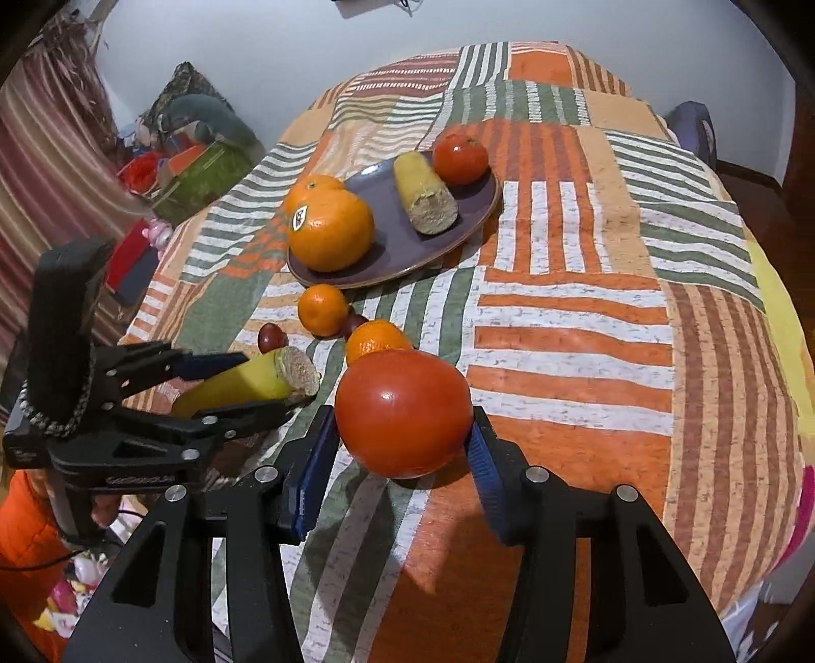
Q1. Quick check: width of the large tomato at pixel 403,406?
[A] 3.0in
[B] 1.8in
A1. [B]

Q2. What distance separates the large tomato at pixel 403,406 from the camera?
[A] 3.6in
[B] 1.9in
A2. [A]

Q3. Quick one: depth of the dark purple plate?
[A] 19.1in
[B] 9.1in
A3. [B]

